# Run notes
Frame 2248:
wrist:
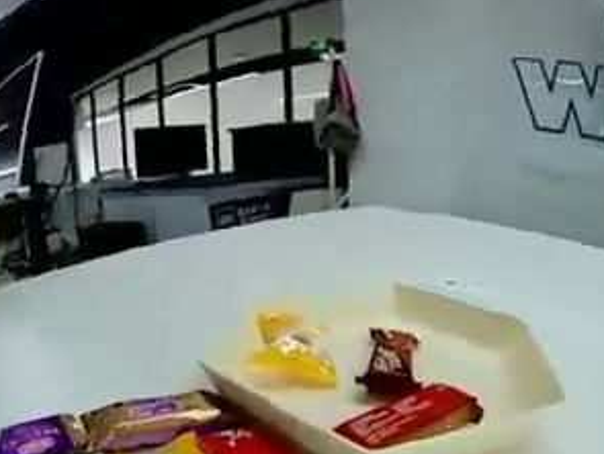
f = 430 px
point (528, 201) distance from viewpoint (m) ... 2.32
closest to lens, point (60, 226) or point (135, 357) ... point (135, 357)
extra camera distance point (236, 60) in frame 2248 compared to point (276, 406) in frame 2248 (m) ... 3.96
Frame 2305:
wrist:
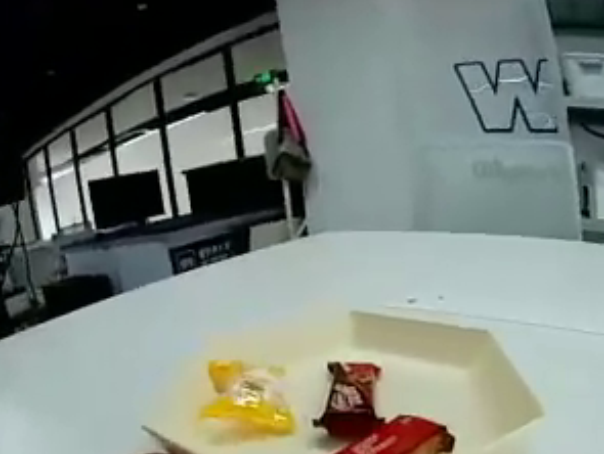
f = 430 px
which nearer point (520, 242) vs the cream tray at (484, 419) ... cream tray at (484, 419)
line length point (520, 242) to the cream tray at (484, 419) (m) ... 0.72
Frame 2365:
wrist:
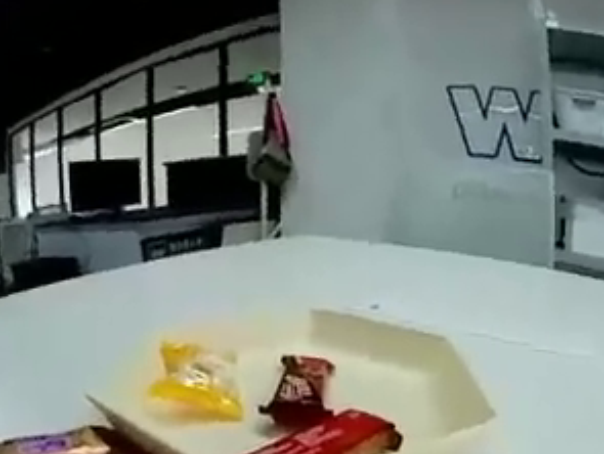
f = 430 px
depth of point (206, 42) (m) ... 3.77
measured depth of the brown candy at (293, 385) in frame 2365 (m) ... 0.23
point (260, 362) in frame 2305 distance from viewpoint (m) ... 0.29
